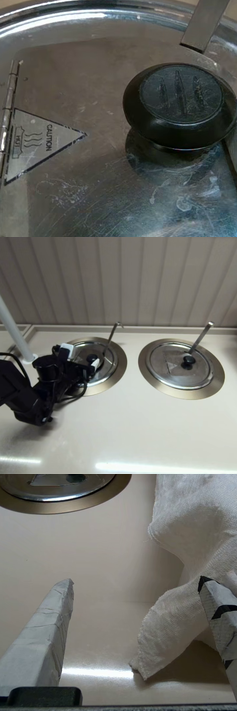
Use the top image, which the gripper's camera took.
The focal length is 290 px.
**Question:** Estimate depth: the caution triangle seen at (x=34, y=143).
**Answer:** 13.4 cm

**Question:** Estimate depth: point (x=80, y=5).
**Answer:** 19.8 cm

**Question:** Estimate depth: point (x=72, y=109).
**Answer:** 14.8 cm

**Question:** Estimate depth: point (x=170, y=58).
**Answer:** 17.8 cm

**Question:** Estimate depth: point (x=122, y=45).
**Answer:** 18.0 cm

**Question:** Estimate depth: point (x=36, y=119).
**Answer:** 14.2 cm

